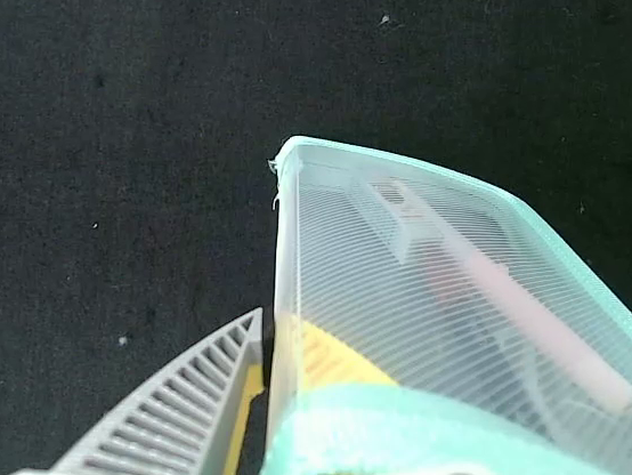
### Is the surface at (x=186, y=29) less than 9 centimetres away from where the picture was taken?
nope

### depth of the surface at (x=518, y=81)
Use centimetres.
approx. 20.4 centimetres

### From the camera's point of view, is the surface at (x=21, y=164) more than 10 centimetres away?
yep

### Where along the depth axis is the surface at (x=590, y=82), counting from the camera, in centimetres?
approx. 20.5 centimetres

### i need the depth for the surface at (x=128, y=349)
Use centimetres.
approx. 21.7 centimetres

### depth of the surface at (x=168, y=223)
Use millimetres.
approx. 207 millimetres

